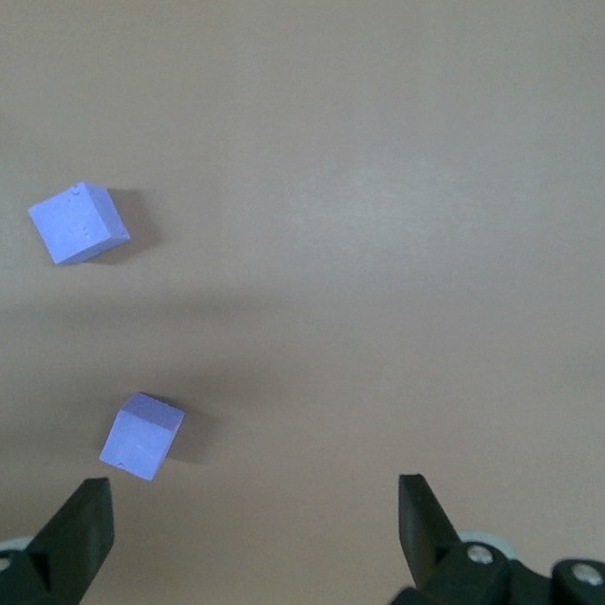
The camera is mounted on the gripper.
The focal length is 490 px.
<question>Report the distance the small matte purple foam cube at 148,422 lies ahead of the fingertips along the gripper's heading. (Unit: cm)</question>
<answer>31.6</answer>
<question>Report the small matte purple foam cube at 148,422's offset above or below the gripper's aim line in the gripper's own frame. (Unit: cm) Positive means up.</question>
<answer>-9.6</answer>
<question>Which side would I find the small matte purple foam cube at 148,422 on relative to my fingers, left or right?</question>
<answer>left</answer>
